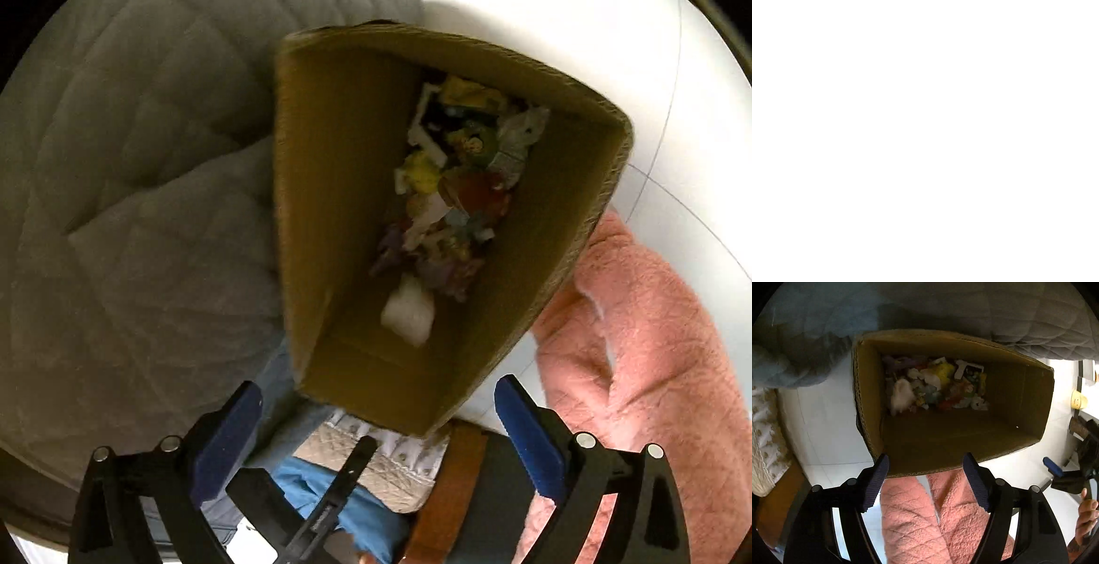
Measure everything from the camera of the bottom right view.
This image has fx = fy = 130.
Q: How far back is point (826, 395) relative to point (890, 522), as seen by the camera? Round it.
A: 14 cm, approximately.
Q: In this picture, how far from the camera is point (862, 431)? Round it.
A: It's 14 cm away.
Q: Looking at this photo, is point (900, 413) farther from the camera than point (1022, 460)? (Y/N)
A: N
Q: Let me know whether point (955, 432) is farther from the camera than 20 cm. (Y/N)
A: Y
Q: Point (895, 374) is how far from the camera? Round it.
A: 39 cm or so.
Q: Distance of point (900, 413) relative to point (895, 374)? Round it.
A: Best guess: 13 cm.
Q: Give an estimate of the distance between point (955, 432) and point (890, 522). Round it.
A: 30 cm
